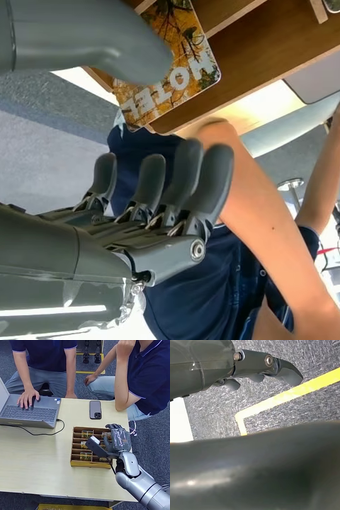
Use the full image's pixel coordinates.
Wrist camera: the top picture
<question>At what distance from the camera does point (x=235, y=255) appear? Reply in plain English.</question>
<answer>486 millimeters.</answer>
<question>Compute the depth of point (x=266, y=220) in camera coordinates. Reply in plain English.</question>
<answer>Somewhere near 430 millimeters.</answer>
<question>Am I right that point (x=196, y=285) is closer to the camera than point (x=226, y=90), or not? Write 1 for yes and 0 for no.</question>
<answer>0</answer>
